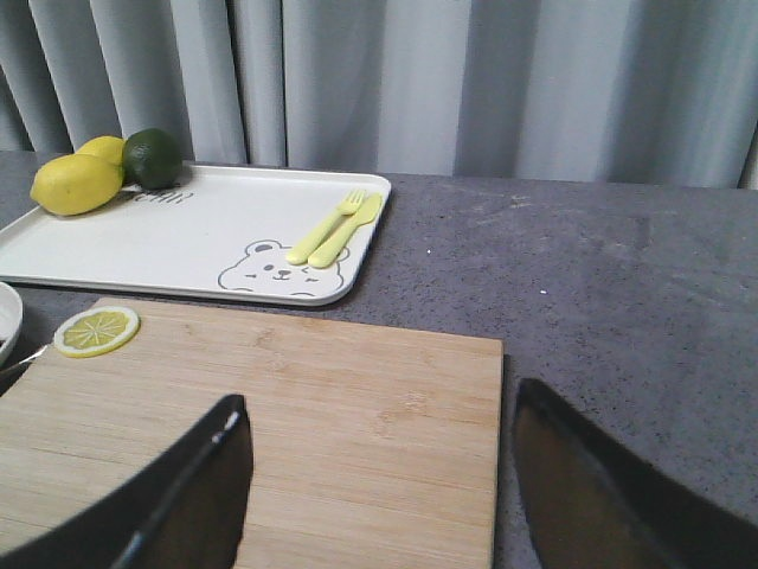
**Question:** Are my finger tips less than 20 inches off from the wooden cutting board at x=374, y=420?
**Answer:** yes

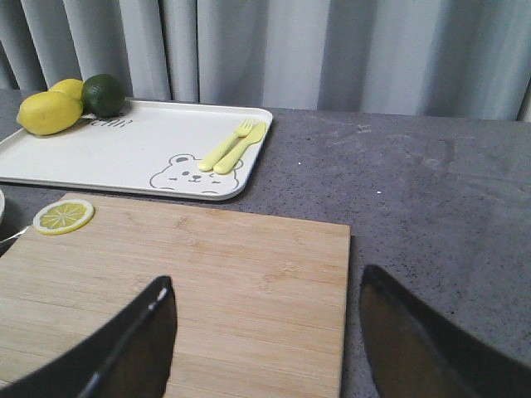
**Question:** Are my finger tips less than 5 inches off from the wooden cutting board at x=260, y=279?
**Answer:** no

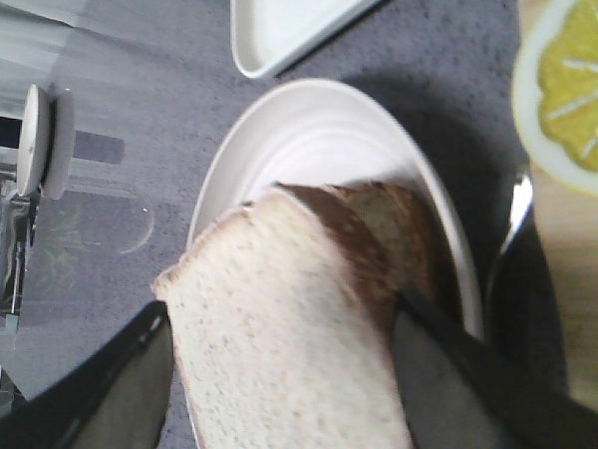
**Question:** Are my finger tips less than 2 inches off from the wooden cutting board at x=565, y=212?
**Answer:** no

